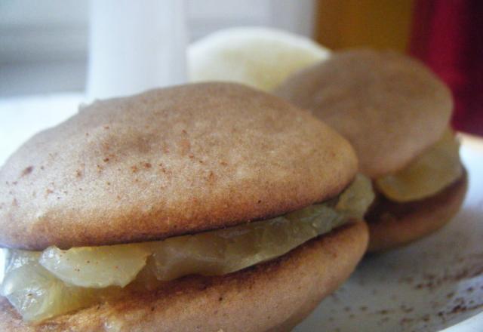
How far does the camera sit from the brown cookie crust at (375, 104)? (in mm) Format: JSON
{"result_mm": 329}

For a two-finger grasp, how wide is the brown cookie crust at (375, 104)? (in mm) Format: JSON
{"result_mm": 56}

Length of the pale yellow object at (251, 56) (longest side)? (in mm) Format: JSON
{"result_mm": 65}

